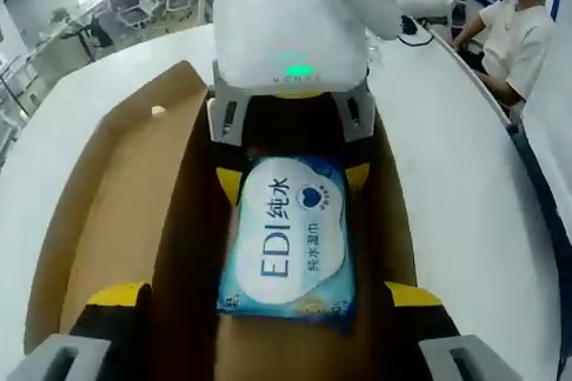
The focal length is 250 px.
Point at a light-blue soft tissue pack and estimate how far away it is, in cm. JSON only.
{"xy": [288, 266], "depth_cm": 14.8}
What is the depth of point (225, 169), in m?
0.189
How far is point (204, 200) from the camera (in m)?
0.203
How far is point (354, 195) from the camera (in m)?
0.199
